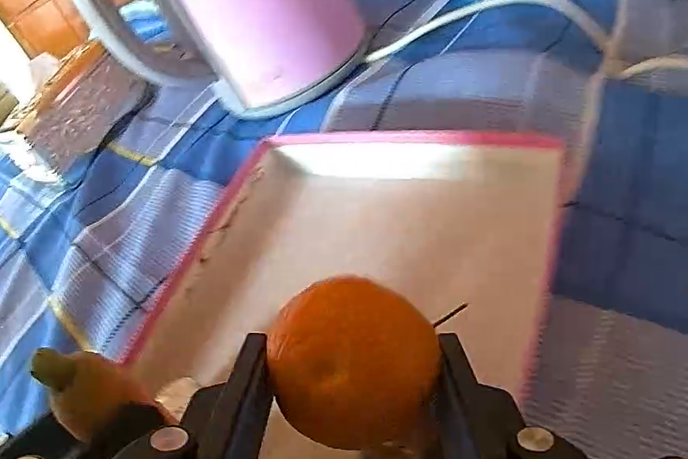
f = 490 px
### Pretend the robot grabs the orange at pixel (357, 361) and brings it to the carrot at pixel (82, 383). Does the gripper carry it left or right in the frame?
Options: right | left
left

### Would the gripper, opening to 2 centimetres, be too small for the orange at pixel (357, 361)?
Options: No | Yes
Yes

